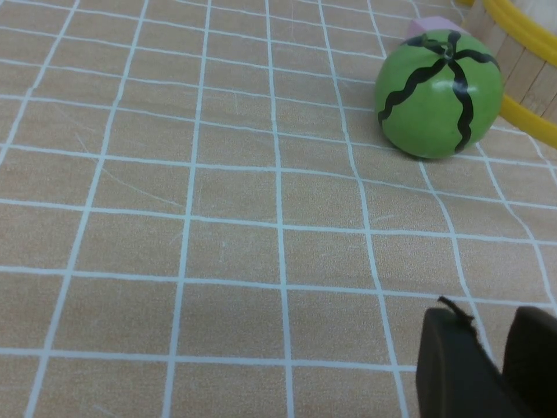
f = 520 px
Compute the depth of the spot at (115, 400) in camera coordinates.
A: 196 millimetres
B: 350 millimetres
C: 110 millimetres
A
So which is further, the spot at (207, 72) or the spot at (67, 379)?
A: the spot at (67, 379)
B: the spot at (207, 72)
B
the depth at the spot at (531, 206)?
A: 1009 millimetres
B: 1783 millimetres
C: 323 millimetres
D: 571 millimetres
C
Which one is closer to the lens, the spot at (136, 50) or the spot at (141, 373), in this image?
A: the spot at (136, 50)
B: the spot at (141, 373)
B
